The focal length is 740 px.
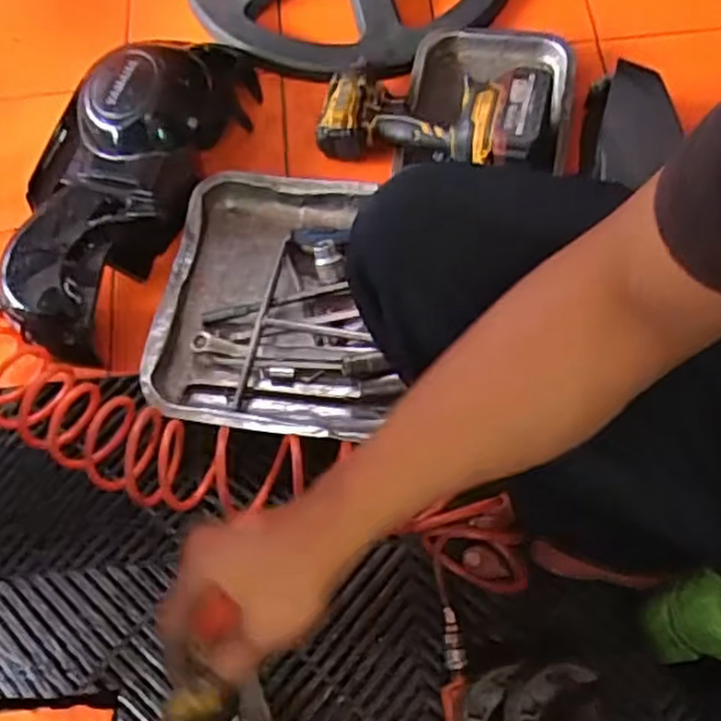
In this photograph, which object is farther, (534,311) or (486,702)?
(486,702)

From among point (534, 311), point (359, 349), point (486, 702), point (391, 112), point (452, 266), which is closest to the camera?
point (534, 311)

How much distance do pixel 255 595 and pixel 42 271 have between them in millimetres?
560

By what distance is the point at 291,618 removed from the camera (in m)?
0.390

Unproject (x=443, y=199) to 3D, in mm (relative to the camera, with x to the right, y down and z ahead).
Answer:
(52, -101, 464)

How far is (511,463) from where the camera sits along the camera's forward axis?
40.2 centimetres

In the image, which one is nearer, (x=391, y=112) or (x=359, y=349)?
(x=359, y=349)

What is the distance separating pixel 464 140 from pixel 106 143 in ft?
1.342

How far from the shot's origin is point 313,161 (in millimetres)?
906

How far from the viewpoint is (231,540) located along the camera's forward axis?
1.340 ft

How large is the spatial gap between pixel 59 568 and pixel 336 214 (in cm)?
46.5

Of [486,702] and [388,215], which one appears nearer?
[388,215]

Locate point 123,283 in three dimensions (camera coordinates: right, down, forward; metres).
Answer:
(-0.263, -0.085, 0.822)

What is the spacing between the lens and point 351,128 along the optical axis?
836 millimetres

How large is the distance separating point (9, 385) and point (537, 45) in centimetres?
73.7

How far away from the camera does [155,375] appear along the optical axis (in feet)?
2.493

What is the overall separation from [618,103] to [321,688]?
0.661 meters

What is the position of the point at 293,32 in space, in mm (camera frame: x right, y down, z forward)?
(-89, -433, 984)

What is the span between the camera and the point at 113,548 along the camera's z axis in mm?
710

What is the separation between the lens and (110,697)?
658 mm

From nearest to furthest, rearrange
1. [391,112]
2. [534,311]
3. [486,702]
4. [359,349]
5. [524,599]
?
[534,311] → [486,702] → [524,599] → [359,349] → [391,112]

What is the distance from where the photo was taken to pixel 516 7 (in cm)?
94.1

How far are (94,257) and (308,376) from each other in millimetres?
244
